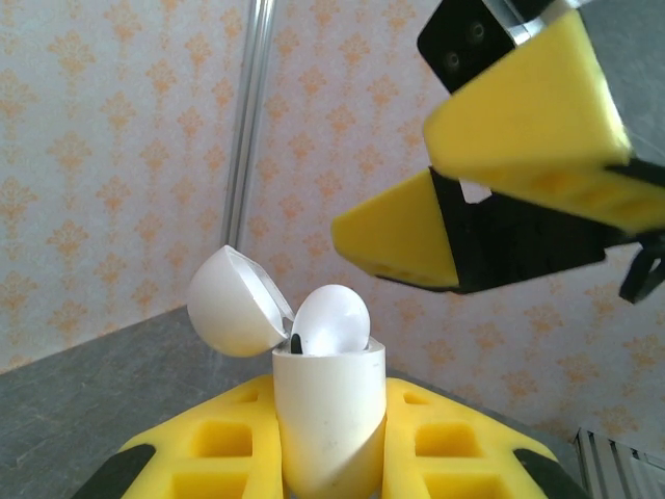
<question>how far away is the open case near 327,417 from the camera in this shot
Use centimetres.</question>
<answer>6.6 cm</answer>
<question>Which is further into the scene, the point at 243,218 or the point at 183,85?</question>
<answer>the point at 243,218</answer>
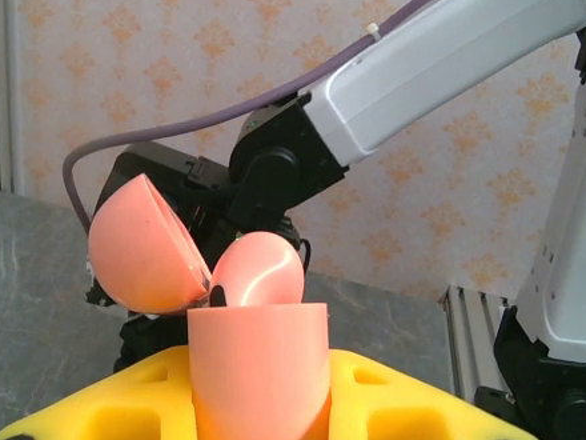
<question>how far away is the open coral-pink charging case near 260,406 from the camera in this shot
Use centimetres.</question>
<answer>6.8 cm</answer>
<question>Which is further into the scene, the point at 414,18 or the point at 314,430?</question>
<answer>the point at 414,18</answer>
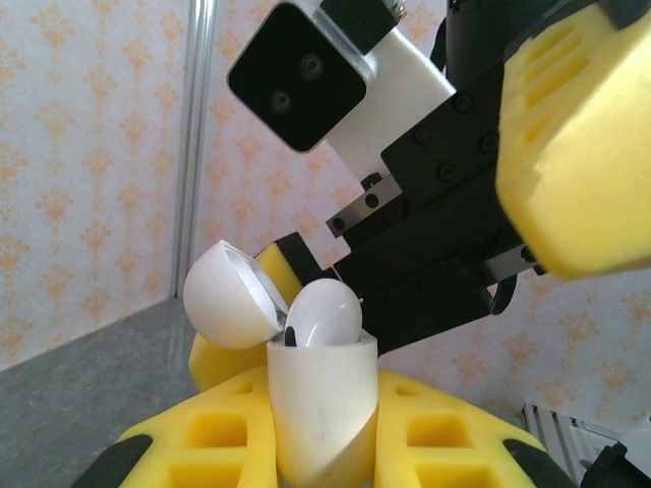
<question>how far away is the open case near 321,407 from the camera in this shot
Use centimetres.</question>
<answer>6.6 cm</answer>
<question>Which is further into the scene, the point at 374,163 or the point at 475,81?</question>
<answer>the point at 374,163</answer>
